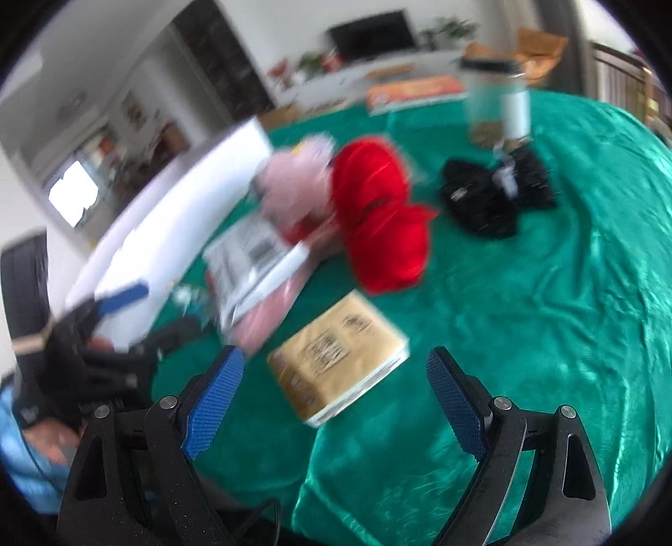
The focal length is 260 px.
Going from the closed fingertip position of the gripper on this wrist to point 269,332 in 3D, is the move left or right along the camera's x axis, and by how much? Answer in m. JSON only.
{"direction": "left", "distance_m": 0.049}

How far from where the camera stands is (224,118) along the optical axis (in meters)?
3.726

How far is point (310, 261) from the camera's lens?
20.3cm

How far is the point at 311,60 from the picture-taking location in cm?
212.7

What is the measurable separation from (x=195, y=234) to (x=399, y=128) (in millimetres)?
353

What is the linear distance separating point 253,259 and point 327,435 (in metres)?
0.137

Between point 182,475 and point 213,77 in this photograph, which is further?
point 213,77

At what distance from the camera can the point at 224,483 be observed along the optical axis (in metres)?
0.128

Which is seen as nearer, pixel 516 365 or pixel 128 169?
pixel 516 365

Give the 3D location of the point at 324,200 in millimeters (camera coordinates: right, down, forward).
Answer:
(-6, -64, 209)

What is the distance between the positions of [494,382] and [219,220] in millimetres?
402

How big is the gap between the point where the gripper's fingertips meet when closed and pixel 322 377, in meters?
0.019

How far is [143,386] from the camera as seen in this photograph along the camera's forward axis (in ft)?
0.368

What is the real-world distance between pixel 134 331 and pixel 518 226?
0.444 meters

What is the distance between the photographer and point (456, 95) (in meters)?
0.358

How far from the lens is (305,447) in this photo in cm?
13.2

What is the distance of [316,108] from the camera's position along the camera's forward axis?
2.477 meters

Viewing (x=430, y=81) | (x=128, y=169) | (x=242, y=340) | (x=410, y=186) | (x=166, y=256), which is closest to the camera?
(x=242, y=340)

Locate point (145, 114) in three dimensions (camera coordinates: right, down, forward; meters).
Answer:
(-3.292, -2.907, 2.988)

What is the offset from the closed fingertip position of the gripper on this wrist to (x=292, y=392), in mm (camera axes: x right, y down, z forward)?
(-24, 28, 6)

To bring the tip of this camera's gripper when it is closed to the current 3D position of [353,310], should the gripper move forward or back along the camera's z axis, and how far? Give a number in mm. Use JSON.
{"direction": "forward", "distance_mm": 23}

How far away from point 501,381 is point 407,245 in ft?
0.320

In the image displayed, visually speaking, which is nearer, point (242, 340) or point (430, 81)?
point (242, 340)

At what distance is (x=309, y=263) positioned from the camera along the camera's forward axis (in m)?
0.203

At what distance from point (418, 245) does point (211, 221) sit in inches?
12.83

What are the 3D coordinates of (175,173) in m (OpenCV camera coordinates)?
(-0.400, -0.267, 0.535)

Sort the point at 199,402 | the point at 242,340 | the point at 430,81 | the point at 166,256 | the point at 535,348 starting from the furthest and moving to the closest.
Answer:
1. the point at 430,81
2. the point at 166,256
3. the point at 242,340
4. the point at 535,348
5. the point at 199,402
